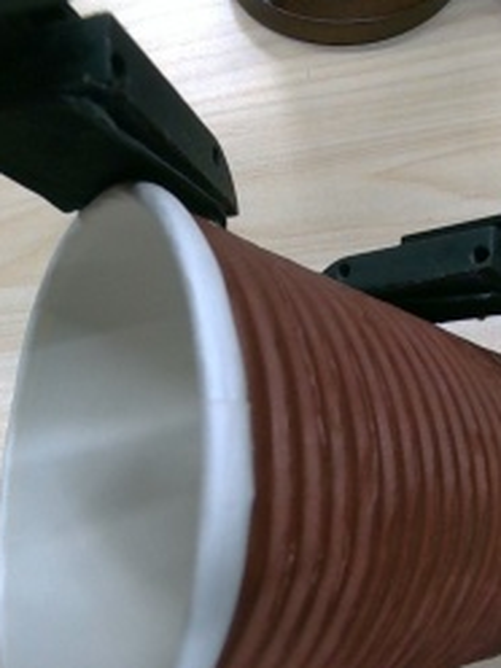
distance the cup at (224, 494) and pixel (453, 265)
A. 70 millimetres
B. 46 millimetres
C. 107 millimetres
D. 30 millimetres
A.
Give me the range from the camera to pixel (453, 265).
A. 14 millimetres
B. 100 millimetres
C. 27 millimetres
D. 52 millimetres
B.
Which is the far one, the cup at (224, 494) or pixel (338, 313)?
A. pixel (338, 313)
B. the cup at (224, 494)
A.
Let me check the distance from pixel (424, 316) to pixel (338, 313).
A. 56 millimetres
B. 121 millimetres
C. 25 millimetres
A.
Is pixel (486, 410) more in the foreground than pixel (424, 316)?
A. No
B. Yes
B.
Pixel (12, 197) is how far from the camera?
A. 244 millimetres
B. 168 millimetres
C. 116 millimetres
A.
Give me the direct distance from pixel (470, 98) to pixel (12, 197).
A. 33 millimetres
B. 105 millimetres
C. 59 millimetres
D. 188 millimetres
D.
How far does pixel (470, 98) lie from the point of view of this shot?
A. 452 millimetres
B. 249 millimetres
B.
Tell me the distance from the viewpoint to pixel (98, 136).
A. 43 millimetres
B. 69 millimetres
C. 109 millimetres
B.
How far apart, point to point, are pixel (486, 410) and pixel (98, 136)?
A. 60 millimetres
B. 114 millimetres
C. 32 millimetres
A.
